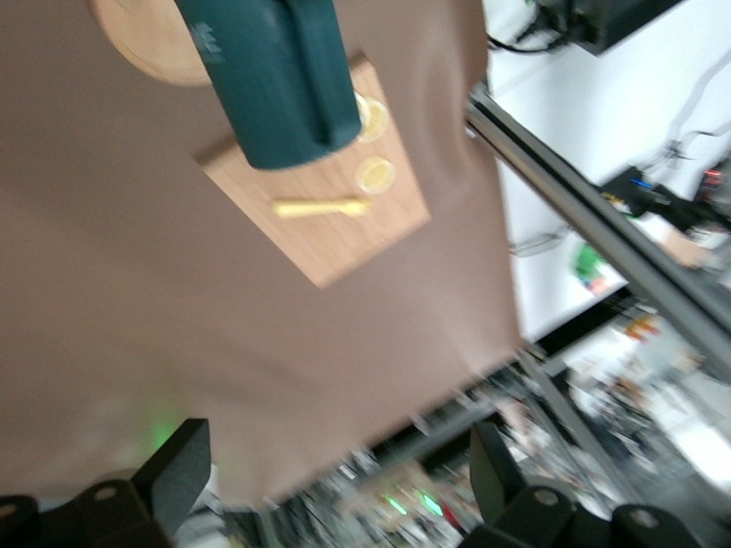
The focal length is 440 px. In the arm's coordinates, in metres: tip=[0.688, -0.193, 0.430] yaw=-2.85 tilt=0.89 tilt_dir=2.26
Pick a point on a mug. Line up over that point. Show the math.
Mug: pixel (273, 73)
Where the gripper would land: (154, 30)
Gap right in the image ≈ 0.040 m
Gap up in the image ≈ 0.062 m (measured parallel to the ground, though from here the point appears below the landing spot)
Image right, in the arm's axes = (cos(yaw), sin(yaw)) = (cos(-2.85), sin(-2.85)) = (-0.958, -0.287)
Image up, in the arm's axes = (-sin(yaw), cos(yaw)) = (0.287, -0.958)
Move = gap right × image right + gap up × image up = 0.040 × (-0.958, -0.287) + 0.062 × (0.287, -0.958) = (-0.021, -0.071) m
Goal = tip + move = (0.688, -0.193) + (-0.021, -0.071) = (0.667, -0.264) m
Length of the move = √((-0.021)² + (-0.071)²) = 0.074 m
Lined up before the move (within 0.02 m)? 0.074 ≥ 0.02, so no
